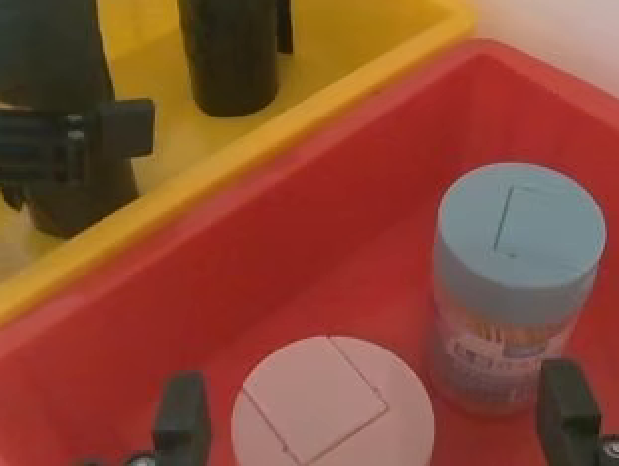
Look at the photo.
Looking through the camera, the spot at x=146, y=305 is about 25 cm away.
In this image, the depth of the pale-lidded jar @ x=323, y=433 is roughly 18 cm.
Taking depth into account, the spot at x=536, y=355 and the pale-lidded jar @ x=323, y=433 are 9 cm apart.
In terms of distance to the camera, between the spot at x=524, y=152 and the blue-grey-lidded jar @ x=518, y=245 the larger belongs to the spot at x=524, y=152.
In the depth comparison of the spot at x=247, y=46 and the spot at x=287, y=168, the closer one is the spot at x=287, y=168.
